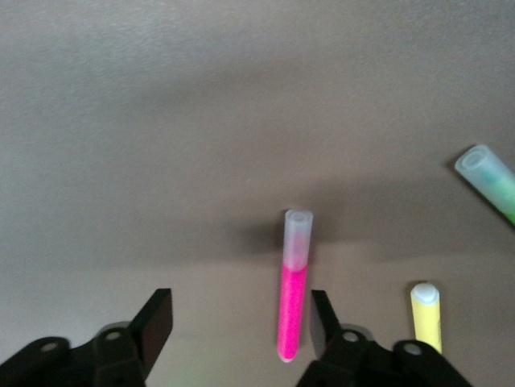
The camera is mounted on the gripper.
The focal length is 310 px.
**Question:** Would the pink marker go between two walls 0.03 m apart?
**Answer:** Yes

**Question:** Find the distance between the pink marker and the camera. Report lengths in meters. Digits only.
**Answer:** 0.206

